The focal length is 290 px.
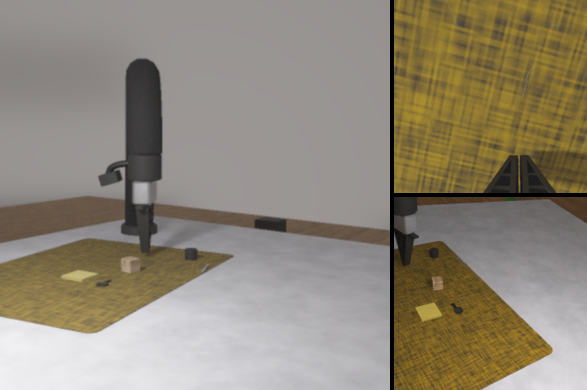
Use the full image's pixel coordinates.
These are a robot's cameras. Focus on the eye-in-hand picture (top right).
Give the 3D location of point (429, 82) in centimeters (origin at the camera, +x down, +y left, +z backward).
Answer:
(-0.7, 3.0, -15.0)

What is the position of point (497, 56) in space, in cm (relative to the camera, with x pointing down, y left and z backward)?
(-2.0, -0.4, -14.5)

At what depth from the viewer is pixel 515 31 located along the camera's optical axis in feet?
0.466

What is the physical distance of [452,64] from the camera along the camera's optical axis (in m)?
0.147

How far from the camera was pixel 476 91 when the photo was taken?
5.88 inches

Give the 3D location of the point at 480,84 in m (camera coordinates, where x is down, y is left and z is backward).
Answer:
(-0.006, 0.005, -0.149)

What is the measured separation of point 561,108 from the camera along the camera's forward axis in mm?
148

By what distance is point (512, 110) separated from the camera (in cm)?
15.0

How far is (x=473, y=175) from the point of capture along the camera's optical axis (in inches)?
6.28

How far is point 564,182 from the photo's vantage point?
15.7 centimetres

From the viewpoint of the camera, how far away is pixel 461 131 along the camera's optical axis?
0.507 ft

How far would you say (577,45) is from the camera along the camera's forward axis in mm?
141
